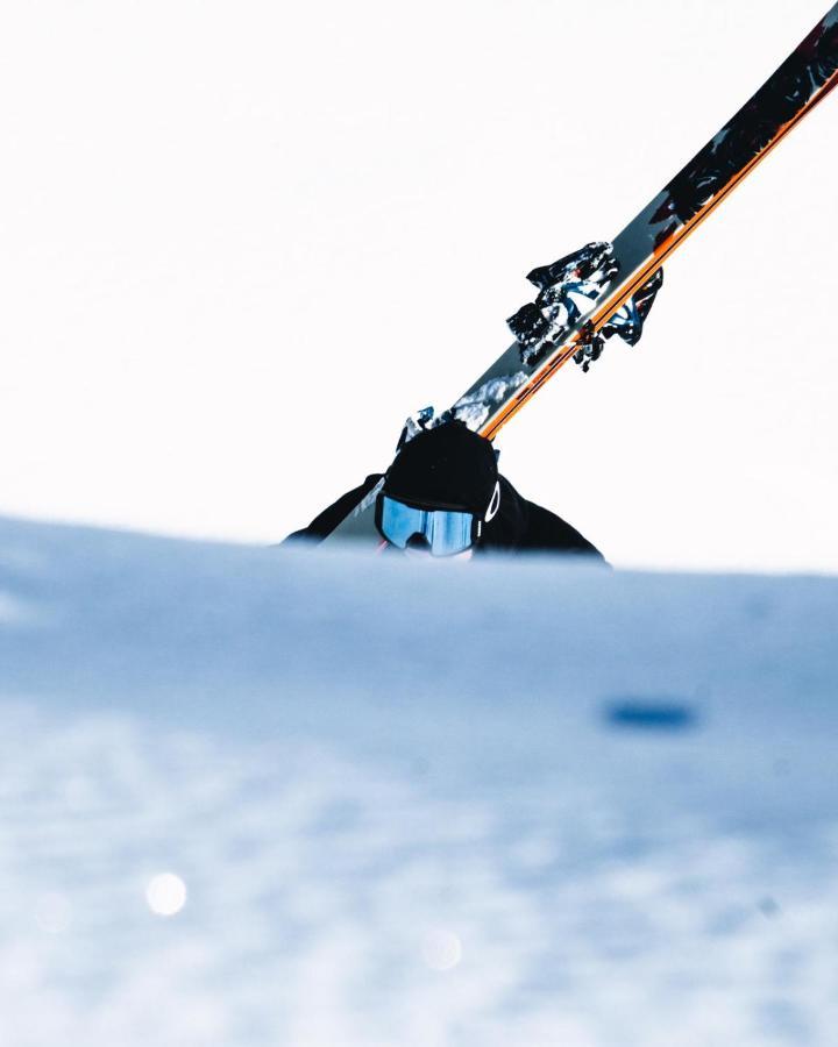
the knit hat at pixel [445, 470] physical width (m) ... 0.2
